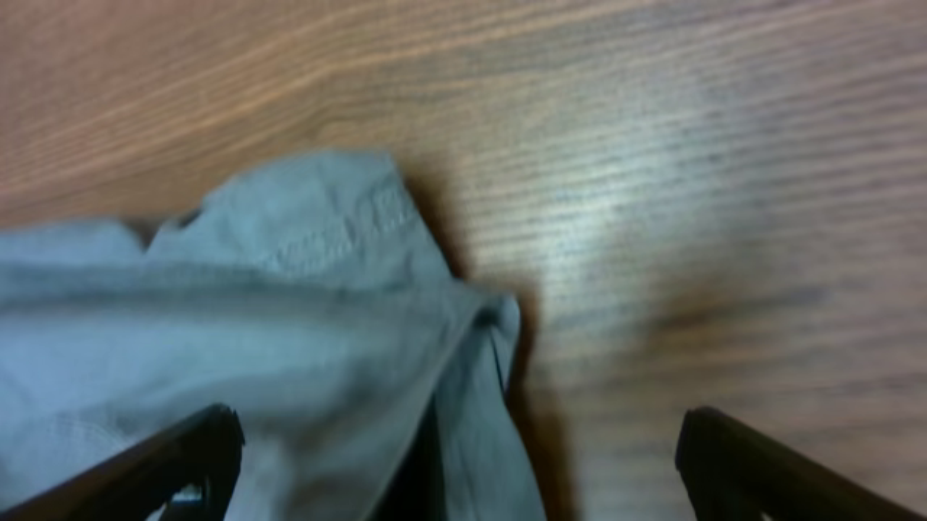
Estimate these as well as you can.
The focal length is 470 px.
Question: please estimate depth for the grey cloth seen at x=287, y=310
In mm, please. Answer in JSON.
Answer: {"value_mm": 164}

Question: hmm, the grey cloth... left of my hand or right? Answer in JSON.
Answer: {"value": "left"}

